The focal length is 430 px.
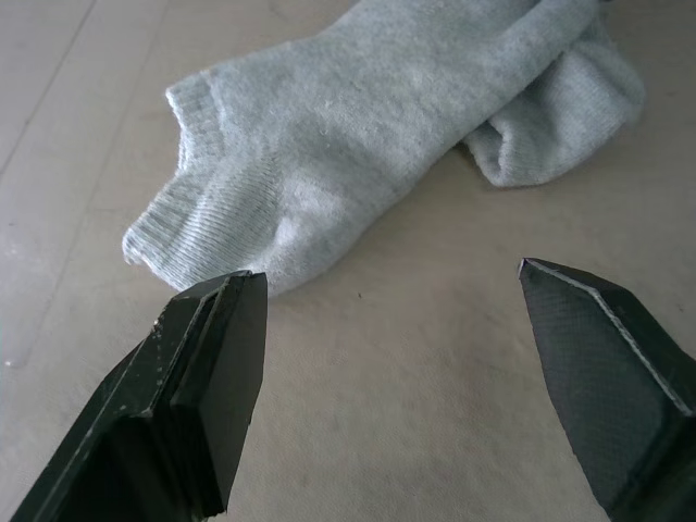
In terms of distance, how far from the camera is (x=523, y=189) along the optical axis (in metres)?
0.158

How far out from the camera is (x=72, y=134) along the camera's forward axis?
0.207m

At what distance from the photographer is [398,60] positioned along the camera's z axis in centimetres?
16.1

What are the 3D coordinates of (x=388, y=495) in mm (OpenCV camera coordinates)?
(11, 67, 121)

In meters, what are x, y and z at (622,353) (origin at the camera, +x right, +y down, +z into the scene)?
(0.042, 0.014, 0.065)

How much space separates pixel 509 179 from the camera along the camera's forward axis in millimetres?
149

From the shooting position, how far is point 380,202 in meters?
0.146

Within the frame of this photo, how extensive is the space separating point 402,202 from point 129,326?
111 millimetres

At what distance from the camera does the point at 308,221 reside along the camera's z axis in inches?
5.53

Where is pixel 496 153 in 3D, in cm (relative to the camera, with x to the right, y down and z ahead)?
(5.2, -3.7, 15.2)

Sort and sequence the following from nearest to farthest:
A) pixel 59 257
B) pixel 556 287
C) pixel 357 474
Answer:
pixel 556 287 < pixel 357 474 < pixel 59 257

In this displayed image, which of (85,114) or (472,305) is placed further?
(85,114)

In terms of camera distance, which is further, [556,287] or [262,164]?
[262,164]

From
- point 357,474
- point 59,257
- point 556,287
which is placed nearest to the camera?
point 556,287

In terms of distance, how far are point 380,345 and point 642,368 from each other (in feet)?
0.278

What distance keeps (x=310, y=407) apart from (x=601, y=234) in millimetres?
113

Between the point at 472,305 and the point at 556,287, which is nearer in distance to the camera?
the point at 556,287

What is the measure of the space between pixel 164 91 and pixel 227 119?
70 mm

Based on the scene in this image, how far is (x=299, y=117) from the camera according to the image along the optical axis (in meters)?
0.158

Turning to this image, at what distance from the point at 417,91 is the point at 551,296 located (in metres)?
0.094

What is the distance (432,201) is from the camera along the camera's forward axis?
16.2 centimetres

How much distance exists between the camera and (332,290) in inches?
5.88

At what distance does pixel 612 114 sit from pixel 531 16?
0.153 feet
